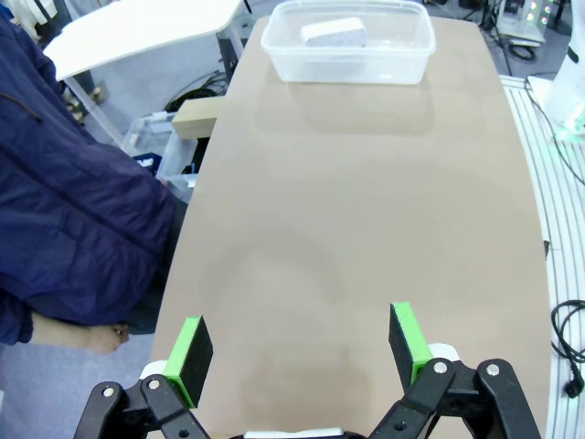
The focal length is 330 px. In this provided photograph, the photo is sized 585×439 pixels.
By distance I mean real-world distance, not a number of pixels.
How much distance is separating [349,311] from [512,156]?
401 millimetres

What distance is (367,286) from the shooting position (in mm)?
451

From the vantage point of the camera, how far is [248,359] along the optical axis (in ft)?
1.414

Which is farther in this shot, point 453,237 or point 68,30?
point 68,30

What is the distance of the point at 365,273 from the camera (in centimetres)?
45.8

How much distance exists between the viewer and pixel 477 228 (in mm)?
458

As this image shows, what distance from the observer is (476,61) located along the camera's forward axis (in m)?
0.613

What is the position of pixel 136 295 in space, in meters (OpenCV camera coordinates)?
(-0.314, 0.140, 0.595)

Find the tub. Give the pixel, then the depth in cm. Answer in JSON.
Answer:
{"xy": [347, 62], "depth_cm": 56.0}

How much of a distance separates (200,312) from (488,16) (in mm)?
2611

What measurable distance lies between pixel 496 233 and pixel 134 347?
5.268 ft

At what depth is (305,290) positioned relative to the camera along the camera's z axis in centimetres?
46.2

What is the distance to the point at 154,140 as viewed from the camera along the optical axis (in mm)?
1938

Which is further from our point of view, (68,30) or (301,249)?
(68,30)

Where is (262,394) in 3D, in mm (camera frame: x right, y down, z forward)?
(-44, 229, 407)

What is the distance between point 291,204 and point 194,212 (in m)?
0.167

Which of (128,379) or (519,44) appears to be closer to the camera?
(128,379)

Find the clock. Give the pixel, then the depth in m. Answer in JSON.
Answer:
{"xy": [335, 34], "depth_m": 0.602}

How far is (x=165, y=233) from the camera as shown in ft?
2.151
